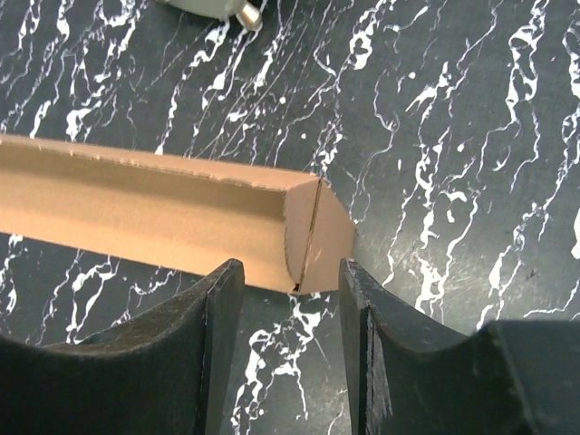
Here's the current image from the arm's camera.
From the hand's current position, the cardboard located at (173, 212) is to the left.
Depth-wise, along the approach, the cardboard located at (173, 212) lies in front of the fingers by 61 mm.
